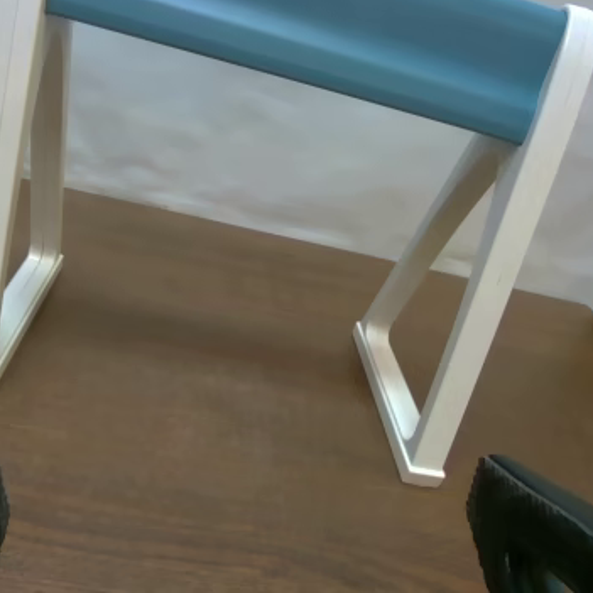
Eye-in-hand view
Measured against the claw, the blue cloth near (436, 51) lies right.
